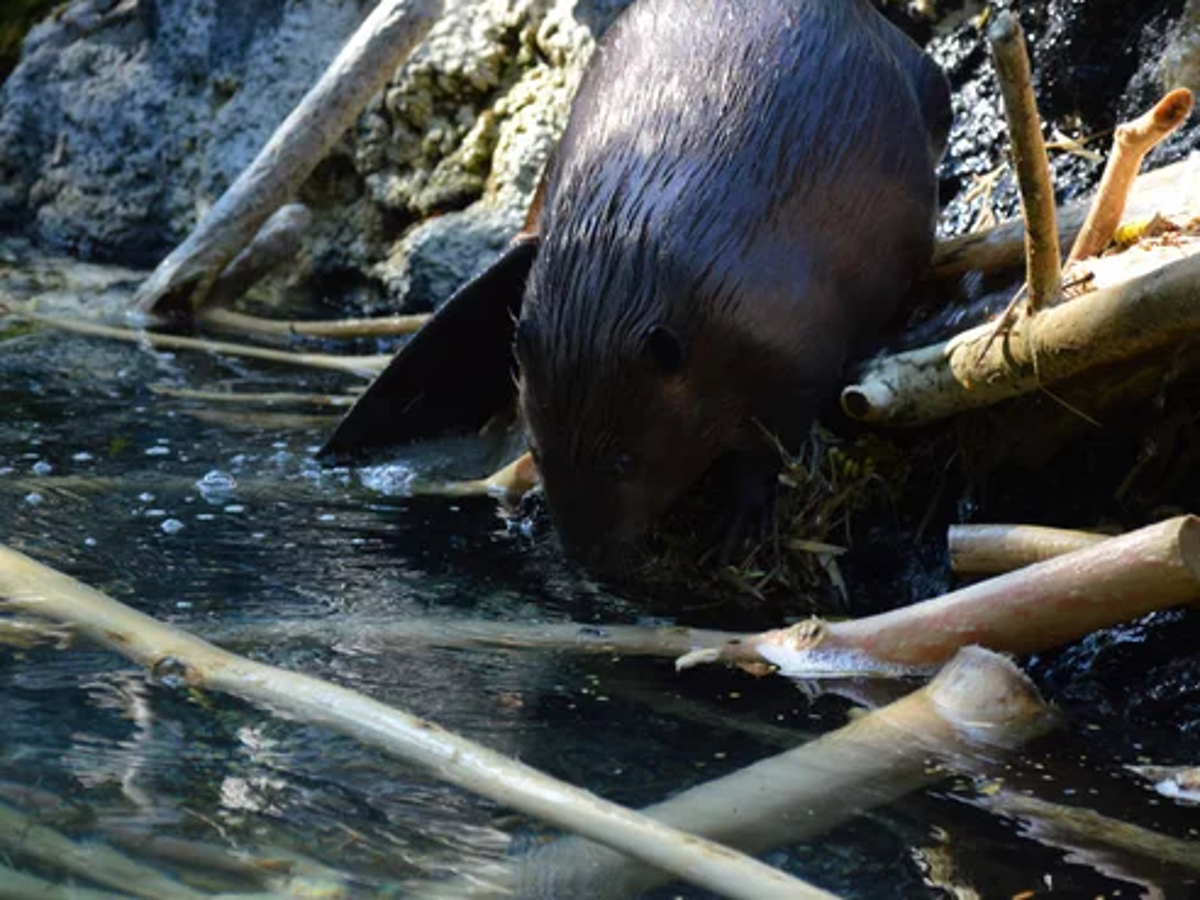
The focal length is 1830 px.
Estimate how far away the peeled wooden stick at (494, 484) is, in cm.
489.5
